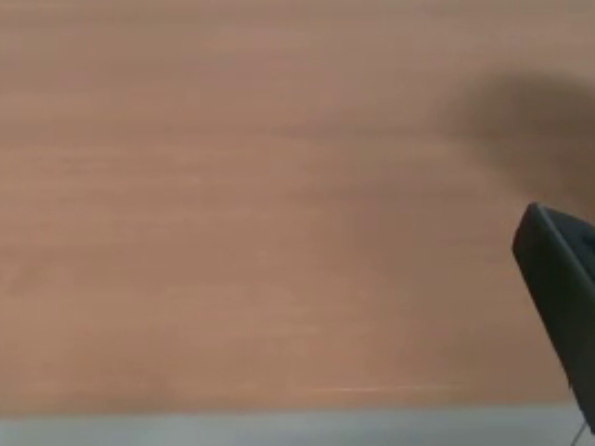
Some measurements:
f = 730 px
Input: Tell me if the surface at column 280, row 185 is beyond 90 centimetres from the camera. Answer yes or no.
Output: no
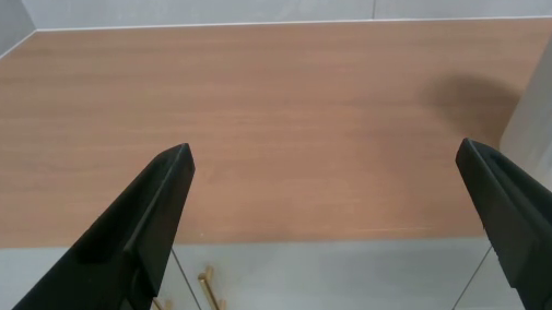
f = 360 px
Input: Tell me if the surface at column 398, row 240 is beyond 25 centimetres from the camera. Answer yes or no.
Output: yes
